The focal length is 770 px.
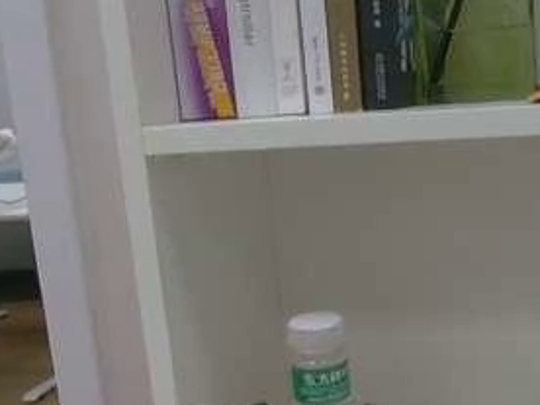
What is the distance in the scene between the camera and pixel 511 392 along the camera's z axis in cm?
71.5

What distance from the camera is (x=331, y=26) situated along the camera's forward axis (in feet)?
1.73

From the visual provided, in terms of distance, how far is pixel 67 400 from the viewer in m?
0.87

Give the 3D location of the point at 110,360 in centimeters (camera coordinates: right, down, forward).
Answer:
(-16.7, 17.1, 85.8)

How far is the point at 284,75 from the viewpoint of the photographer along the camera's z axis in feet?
1.78

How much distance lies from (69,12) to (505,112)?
0.50 m

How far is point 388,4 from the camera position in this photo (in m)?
0.51

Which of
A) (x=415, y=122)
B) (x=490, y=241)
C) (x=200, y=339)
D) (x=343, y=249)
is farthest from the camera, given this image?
(x=343, y=249)

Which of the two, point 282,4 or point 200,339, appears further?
point 200,339

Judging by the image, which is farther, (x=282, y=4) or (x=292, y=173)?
(x=292, y=173)

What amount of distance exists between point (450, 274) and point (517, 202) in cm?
9.4

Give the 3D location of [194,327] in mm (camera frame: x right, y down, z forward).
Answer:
(-54, 93, 586)

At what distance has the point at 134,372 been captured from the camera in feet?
2.79

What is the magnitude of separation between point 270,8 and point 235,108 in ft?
0.24

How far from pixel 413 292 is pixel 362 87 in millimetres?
271

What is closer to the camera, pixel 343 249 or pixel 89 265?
pixel 343 249

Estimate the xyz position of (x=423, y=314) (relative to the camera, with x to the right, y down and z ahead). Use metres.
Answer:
(0.148, 0.108, 0.731)

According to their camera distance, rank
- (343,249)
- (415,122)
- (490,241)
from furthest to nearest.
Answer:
(343,249) > (490,241) > (415,122)

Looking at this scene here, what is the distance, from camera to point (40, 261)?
84.7 centimetres

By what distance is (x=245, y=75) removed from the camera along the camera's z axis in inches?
21.98

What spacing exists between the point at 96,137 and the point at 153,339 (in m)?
0.33

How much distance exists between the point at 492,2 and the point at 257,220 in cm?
29.5

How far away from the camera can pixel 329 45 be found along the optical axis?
0.53 meters
